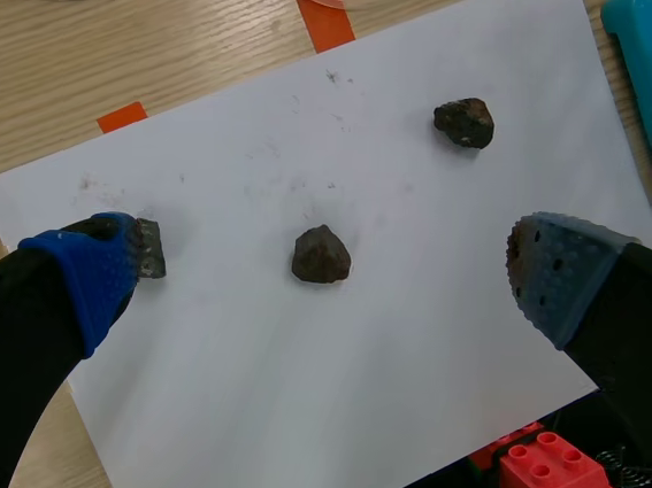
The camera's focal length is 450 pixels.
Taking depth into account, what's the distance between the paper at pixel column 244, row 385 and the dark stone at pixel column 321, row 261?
0.07 meters
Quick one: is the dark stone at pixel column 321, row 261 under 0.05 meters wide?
Yes
